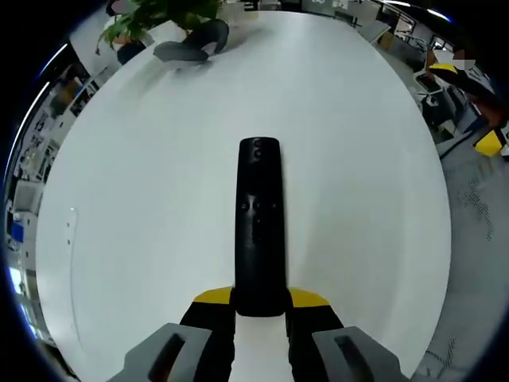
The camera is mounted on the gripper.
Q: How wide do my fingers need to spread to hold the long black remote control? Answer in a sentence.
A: I'd estimate 1.4 inches.
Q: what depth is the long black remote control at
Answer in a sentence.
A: I'd say 4.0 inches.
